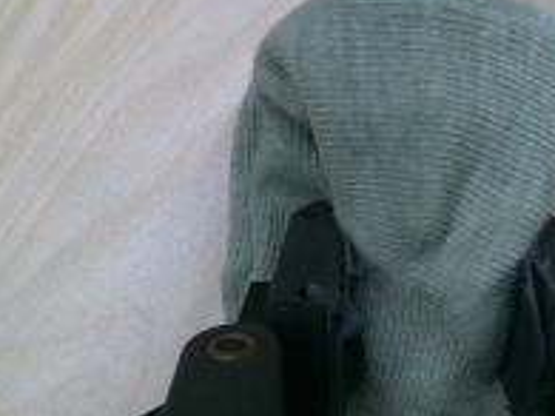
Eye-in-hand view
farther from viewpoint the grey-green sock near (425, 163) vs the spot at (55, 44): the spot at (55, 44)
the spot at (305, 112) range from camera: 97 mm
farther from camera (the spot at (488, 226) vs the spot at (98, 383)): the spot at (98, 383)
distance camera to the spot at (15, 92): 146 mm
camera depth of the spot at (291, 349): 79 mm
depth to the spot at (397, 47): 88 mm
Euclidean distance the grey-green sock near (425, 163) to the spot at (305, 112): 21 mm
